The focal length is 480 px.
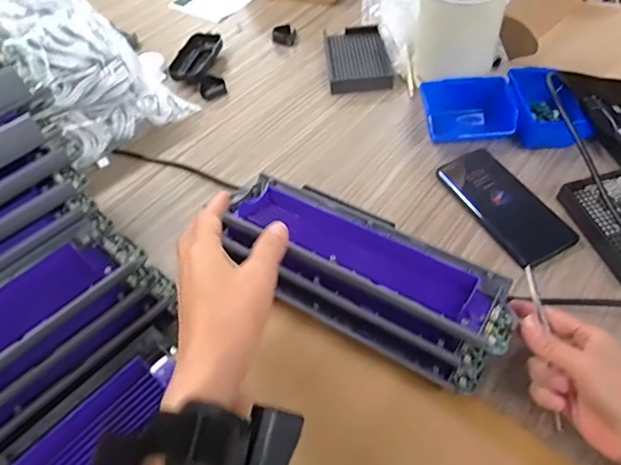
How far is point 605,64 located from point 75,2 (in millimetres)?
759

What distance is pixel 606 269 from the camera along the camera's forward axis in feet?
1.57

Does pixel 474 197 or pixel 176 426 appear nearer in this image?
pixel 176 426

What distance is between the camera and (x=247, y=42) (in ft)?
2.61

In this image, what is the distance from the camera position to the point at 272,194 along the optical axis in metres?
0.49

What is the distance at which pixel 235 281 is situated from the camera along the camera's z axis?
0.931 feet

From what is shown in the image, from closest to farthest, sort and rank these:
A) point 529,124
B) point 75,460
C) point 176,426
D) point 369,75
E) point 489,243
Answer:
point 176,426
point 75,460
point 489,243
point 529,124
point 369,75

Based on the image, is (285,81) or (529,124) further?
(285,81)

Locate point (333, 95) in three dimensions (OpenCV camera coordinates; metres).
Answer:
(0.032, -0.193, 0.681)

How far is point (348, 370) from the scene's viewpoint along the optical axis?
41.6cm

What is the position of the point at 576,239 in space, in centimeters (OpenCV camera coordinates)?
(27.9, 0.8, 49.3)

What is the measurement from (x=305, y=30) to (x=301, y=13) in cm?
4.7

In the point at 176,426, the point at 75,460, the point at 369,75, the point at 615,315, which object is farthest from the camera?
the point at 369,75

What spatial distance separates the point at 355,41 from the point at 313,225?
394mm

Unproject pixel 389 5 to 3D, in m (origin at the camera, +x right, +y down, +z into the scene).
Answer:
(0.124, -0.356, 0.752)

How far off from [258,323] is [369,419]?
0.18 meters

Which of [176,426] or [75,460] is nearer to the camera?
[176,426]

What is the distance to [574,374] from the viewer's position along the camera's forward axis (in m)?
0.34

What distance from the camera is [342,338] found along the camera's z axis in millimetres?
429

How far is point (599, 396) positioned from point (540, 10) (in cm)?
63.8

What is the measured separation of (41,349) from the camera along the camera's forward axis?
1.260 ft

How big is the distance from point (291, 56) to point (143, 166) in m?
0.30

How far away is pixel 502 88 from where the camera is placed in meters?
0.60
